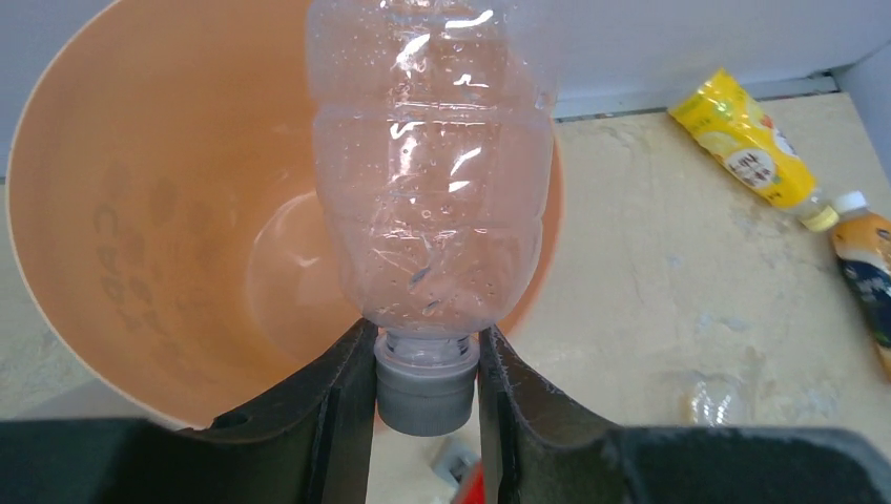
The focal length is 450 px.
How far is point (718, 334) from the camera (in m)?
0.478
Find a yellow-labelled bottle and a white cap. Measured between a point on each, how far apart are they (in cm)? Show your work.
Yellow-labelled bottle: at (725, 120), depth ≈ 47.6 cm
White cap: at (849, 202), depth ≈ 49.8 cm
Difference in the image plane ≈ 17.4 cm
Depth difference = 49.8 − 47.6 = 2.2 cm
Distance = √(difference in the image plane² + depth difference²) = √(17.4² + 2.2²) = 17.5 cm
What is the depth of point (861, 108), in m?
0.611
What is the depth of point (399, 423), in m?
0.120
